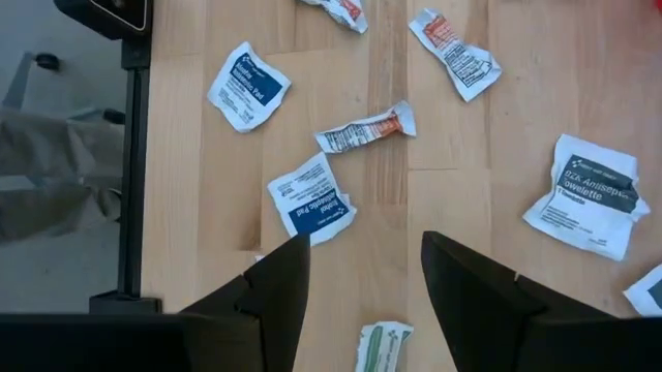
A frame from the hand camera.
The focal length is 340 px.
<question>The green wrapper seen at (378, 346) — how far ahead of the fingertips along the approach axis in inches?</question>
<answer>2.2 inches.</answer>
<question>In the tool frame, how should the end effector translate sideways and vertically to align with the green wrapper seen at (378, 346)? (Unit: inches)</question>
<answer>Right by 0.6 inches, down by 4.0 inches.</answer>
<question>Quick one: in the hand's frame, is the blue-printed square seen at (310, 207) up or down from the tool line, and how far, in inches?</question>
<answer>Down by 1.2 inches.</answer>
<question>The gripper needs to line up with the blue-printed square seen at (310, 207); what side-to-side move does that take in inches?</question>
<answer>Left by 1.0 inches.</answer>
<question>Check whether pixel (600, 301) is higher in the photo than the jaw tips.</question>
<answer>No.</answer>
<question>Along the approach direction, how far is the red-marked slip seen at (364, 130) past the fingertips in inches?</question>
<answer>4.2 inches.</answer>
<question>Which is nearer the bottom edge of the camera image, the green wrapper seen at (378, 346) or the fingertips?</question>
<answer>The green wrapper seen at (378, 346).</answer>
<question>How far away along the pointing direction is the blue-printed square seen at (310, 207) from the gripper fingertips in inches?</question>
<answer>3.9 inches.</answer>
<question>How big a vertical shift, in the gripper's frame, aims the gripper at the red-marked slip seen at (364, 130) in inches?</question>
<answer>Up by 0.7 inches.</answer>
